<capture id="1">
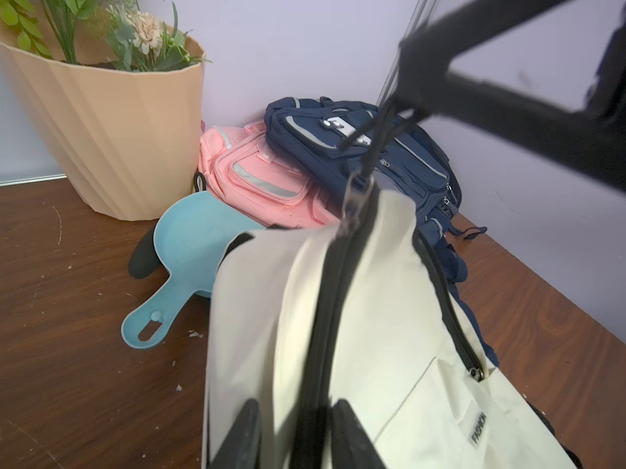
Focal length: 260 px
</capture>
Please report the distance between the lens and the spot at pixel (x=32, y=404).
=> approximately 7.7 inches
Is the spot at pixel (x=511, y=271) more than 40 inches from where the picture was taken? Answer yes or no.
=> no
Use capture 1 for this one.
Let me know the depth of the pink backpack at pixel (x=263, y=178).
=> approximately 15.1 inches
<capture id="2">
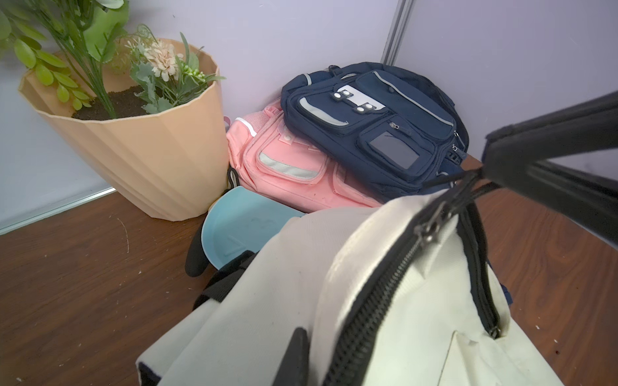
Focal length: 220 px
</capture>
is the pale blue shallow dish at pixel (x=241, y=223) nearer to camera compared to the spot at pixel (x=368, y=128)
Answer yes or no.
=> yes
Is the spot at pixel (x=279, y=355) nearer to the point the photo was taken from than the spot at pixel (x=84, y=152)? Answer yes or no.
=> yes
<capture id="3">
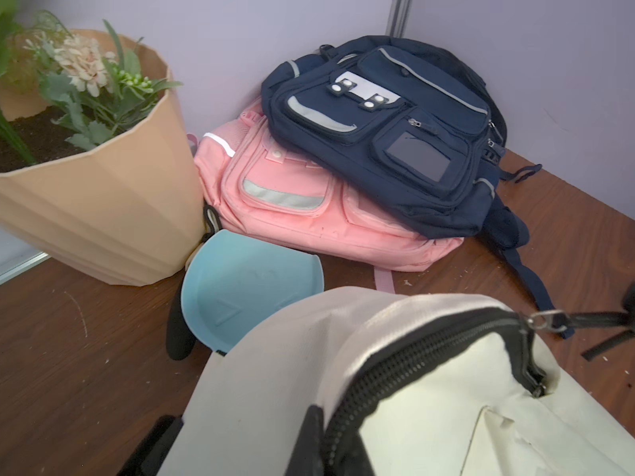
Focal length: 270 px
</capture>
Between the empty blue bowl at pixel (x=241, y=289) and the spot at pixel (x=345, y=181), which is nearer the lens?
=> the empty blue bowl at pixel (x=241, y=289)
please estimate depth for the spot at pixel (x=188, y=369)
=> approximately 11.2 inches
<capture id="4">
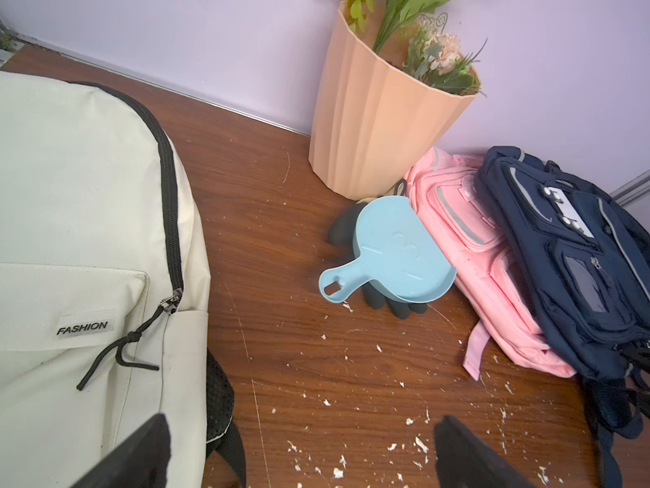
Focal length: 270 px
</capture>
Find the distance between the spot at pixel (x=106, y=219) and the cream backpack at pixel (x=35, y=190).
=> approximately 2.5 inches
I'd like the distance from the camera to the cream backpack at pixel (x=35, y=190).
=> approximately 8.7 inches
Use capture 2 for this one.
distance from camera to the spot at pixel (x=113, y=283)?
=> approximately 11.7 inches
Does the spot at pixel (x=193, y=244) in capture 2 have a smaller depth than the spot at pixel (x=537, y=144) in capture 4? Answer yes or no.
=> yes
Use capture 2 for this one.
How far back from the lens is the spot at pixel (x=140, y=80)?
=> approximately 10.4 inches
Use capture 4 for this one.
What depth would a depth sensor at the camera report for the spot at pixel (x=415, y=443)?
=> approximately 11.6 inches
